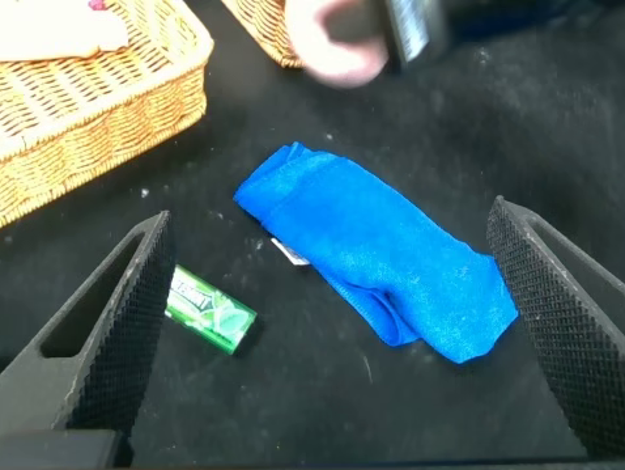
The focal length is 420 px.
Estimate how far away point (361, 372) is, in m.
0.290
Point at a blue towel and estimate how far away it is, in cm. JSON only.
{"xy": [424, 287], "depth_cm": 26.6}
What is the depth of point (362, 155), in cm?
36.6
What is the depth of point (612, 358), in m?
0.074
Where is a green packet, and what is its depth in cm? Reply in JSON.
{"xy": [203, 308], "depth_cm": 26.7}
